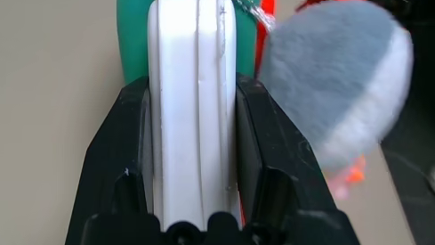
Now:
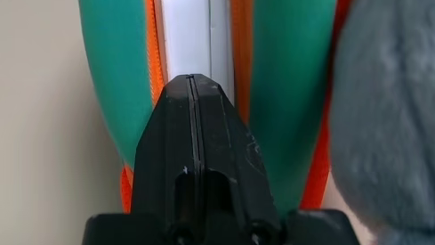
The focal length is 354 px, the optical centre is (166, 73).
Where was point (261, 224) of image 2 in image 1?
on the gripper
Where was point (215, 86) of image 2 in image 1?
on the gripper
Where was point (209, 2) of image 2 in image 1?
[198, 53]
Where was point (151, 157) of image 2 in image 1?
on the gripper
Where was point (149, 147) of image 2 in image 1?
on the gripper
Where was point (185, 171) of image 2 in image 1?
on the gripper
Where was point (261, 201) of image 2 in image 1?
on the gripper
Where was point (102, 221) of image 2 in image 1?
on the gripper
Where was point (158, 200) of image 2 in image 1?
on the gripper
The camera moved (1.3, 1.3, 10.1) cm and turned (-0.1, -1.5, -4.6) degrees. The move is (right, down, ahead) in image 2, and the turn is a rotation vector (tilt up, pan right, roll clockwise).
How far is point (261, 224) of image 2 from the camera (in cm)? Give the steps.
In image 1: it moves with the camera, so can't triangulate
Depth ~ 6.3 cm
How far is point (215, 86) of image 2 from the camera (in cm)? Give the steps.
In image 1: it moves with the camera, so can't triangulate
Depth ~ 11.0 cm
